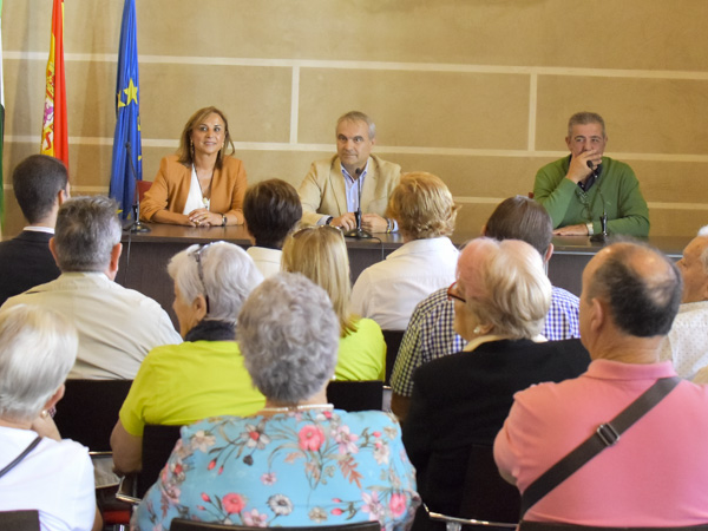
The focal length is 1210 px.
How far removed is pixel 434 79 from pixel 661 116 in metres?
1.38

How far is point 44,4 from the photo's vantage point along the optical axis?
687cm

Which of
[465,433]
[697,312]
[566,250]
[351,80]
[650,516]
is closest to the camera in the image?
[650,516]

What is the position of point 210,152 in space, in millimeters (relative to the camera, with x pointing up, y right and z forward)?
(579, -737, 6214)

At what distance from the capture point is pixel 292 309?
2.27m

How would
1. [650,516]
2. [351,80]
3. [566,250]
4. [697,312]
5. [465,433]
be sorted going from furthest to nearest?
[351,80] → [566,250] → [697,312] → [465,433] → [650,516]

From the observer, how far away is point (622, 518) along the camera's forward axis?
84.9 inches

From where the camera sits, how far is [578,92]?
7170 millimetres

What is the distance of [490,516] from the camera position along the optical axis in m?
2.49

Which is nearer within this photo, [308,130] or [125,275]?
[125,275]

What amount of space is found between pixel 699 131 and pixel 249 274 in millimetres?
5055

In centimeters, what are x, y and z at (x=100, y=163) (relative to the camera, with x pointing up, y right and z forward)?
(60, -148, 706)

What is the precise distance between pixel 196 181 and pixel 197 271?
3.44 metres

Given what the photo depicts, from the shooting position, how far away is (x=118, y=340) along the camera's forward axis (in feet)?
10.4

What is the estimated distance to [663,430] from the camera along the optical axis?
85.5 inches

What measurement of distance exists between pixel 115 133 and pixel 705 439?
510 cm

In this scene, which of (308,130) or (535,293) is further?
(308,130)

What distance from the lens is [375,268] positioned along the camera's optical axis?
3.95 m

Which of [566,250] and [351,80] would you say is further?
[351,80]

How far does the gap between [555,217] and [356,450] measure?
421cm

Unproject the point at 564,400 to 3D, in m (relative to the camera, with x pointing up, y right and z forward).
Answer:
(-0.24, 0.38, 2.19)

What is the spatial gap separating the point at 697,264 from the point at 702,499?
1241mm

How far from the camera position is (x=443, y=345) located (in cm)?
314
